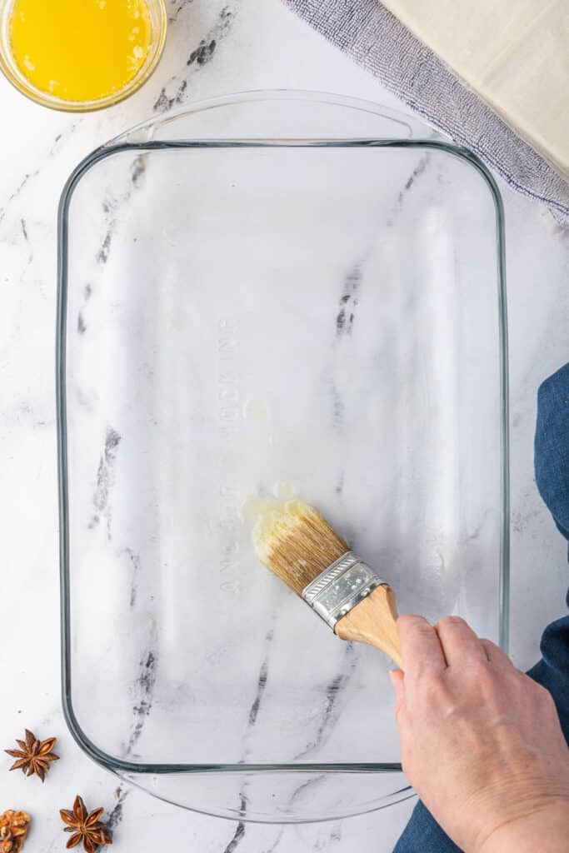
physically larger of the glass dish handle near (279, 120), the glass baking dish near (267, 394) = glass baking dish
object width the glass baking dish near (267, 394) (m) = 0.233
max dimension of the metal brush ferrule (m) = 0.035
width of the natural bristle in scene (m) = 0.039
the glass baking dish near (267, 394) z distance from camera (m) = 0.693
